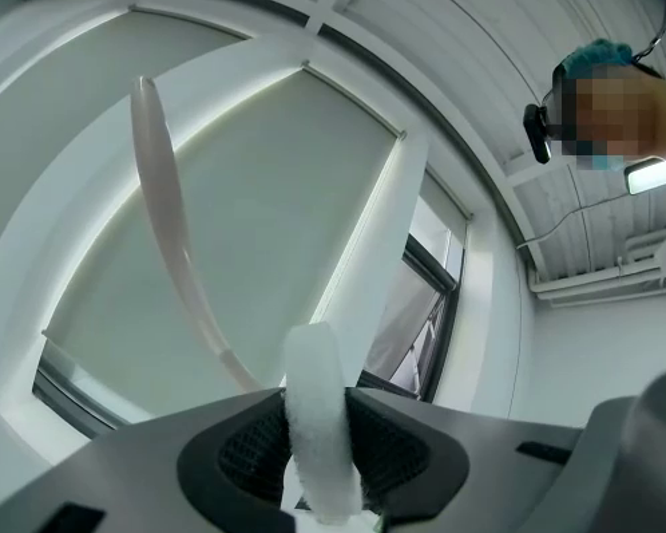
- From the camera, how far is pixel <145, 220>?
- 51.1 cm
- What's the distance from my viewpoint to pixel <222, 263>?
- 60.3 cm
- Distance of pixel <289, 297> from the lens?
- 68.0 cm
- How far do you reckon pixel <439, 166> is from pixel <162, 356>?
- 183.2 cm
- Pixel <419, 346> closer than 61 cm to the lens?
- no
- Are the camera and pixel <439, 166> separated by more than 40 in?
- yes
